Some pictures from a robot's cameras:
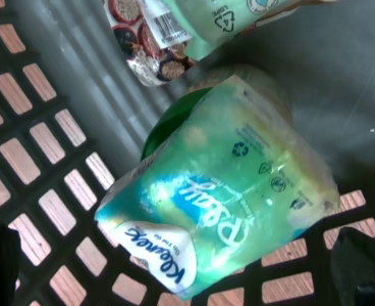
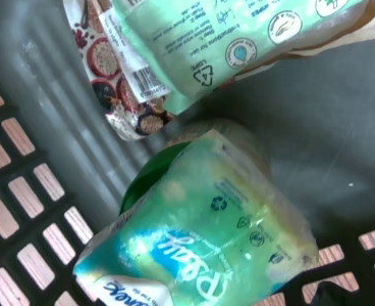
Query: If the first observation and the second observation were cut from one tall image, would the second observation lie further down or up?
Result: up
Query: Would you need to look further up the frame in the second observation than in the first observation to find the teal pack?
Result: no
